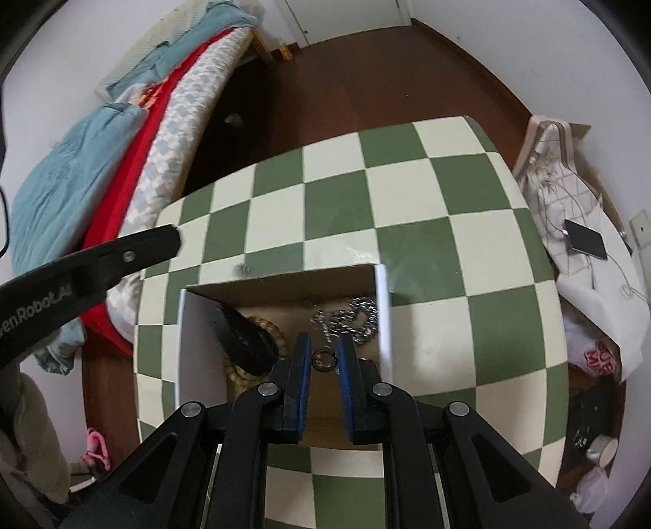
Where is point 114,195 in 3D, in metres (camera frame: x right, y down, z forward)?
(-0.526, -0.205, 0.441)

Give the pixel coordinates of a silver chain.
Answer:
(350,315)

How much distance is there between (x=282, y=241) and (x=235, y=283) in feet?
0.308

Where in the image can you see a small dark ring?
(324, 359)

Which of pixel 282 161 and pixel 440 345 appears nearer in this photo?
pixel 440 345

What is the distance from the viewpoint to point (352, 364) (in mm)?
88

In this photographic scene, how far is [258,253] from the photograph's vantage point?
0.917ft

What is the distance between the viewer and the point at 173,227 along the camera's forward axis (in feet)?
0.390

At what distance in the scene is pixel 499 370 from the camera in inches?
6.52

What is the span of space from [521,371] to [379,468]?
15.2 centimetres

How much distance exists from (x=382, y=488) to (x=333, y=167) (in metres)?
0.349

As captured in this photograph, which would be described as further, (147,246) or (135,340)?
(135,340)

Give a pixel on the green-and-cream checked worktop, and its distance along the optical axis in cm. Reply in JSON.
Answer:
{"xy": [407, 195], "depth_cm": 24.1}

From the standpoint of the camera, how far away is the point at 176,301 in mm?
306

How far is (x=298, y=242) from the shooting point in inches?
10.47

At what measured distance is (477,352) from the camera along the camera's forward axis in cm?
17.8

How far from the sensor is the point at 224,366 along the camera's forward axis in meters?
0.243

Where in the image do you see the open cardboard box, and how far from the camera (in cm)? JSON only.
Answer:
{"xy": [281, 285], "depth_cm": 19.9}

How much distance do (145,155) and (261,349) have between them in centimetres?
62.3

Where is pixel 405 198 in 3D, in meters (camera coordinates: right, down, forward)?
(0.084, -0.080, 0.241)

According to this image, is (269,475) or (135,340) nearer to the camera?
(269,475)
